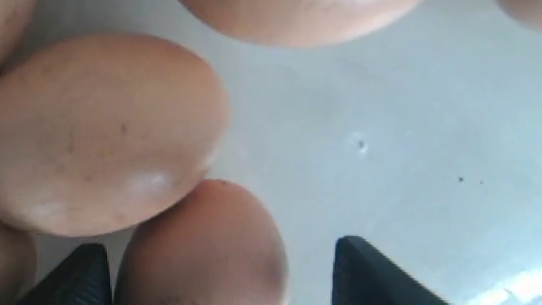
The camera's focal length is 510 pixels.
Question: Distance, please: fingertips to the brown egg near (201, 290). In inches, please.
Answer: Approx. 0.7 inches.

